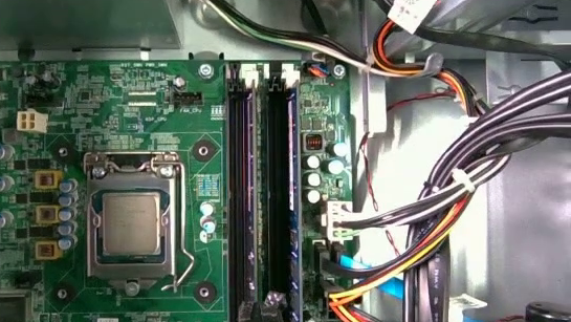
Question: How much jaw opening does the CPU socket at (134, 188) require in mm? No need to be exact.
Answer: ~49mm

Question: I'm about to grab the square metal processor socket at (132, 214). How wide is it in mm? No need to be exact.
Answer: ~30mm

